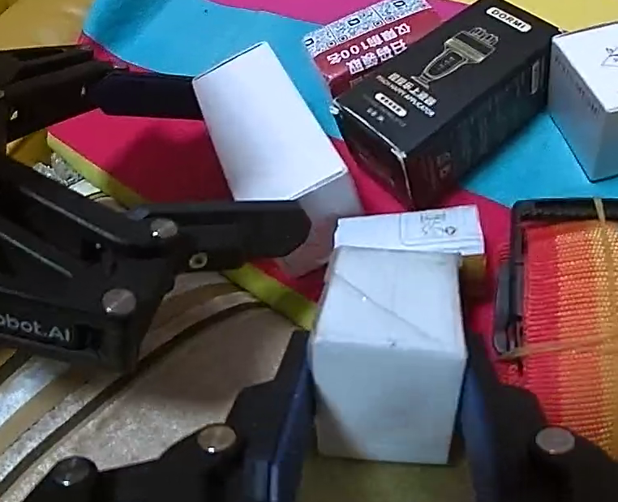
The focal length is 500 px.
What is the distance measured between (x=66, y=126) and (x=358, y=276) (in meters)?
0.24

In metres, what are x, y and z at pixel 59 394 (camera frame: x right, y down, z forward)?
(-0.076, 0.043, 0.133)

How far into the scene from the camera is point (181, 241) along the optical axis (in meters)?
0.12

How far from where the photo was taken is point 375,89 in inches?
6.39

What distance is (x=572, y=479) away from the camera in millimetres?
63

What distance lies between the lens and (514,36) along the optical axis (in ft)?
0.51

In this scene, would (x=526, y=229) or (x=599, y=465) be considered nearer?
(x=599, y=465)

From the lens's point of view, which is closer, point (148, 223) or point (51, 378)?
point (148, 223)

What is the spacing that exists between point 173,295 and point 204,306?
0.01m

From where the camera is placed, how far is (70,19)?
0.32 m

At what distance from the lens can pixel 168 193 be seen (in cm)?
22.1

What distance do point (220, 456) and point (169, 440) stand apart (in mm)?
53

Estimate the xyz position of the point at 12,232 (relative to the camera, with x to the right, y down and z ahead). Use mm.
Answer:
(-68, -3, 99)

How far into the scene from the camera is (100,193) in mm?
245

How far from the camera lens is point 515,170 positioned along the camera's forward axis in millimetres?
176

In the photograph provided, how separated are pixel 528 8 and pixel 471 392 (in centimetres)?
20.8

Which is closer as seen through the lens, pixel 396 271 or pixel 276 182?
pixel 396 271
